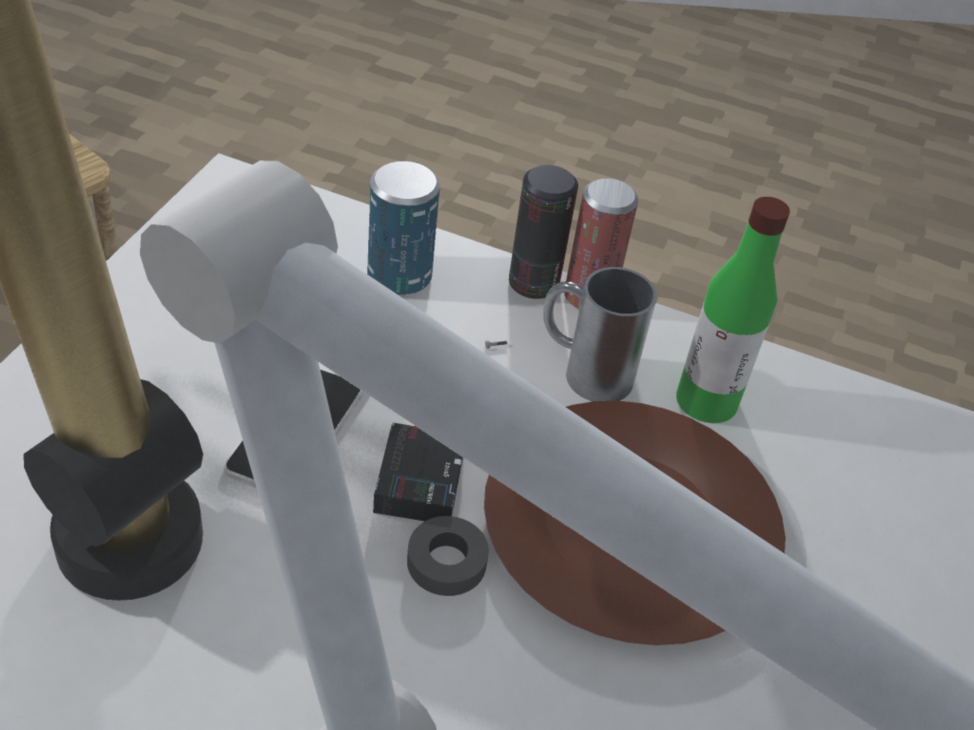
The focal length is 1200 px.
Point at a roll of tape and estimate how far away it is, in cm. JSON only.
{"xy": [441, 573], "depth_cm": 94.8}
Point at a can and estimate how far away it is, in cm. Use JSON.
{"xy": [601, 230], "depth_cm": 113.0}
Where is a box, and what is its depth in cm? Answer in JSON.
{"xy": [417, 475], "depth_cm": 100.6}
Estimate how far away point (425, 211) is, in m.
1.128
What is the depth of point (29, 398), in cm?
105.7
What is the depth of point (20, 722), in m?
0.847
